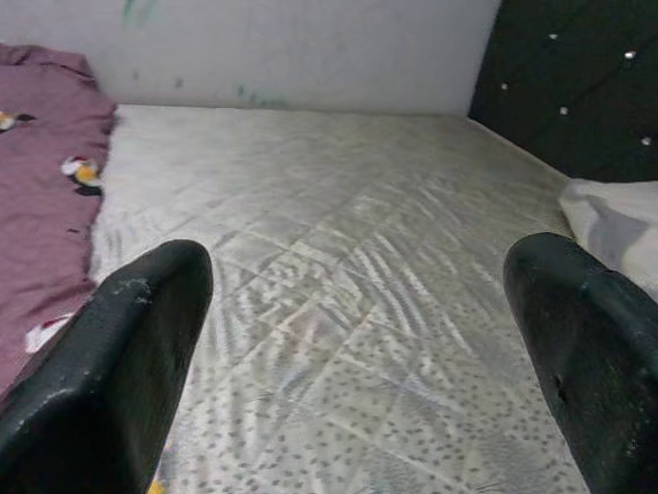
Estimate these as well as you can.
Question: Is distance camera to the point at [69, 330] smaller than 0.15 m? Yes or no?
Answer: yes

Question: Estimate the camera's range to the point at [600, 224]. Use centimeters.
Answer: 87.0 cm

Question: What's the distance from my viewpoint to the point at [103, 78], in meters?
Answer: 1.245 m

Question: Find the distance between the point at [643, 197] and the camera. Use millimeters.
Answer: 883 mm

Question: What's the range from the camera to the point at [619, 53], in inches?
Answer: 45.2 in

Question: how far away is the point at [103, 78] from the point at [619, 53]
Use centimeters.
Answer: 134.1 cm

